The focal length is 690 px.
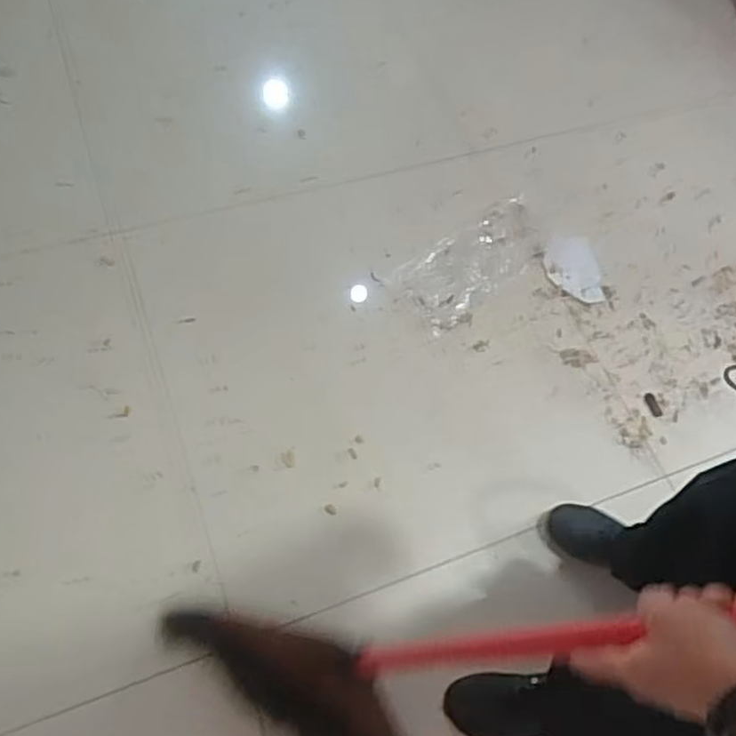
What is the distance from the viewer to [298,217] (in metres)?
1.44

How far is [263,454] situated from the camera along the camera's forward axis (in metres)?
1.21

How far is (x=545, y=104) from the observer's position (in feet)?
5.58

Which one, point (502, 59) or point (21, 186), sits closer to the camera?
point (21, 186)

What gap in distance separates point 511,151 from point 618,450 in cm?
75.6

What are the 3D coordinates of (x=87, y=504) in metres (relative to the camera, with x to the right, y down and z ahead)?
(-0.465, 0.226, 1.136)

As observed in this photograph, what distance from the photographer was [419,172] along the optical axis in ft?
5.08

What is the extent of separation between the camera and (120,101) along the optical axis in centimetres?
165.9

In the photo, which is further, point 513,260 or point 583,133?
point 583,133

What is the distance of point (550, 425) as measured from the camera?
1323 mm

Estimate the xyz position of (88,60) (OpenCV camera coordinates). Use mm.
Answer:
(-691, -762, 1654)

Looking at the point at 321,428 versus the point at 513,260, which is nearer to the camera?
the point at 321,428

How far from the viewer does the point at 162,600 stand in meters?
1.09

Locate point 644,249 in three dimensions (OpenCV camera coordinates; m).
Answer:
(0.614, -0.264, 1.529)

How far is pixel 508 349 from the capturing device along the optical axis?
1372 millimetres

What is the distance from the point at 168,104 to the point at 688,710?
1.64 metres

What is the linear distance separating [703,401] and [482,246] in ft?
1.76

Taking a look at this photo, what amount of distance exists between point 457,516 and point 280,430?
0.35 m

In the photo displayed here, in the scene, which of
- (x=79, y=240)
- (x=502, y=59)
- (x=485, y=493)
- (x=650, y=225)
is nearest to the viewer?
(x=485, y=493)

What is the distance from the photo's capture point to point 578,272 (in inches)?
58.06

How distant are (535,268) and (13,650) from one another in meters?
1.18

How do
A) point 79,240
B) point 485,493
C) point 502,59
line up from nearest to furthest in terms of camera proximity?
point 485,493
point 79,240
point 502,59

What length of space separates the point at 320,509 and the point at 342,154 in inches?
34.32
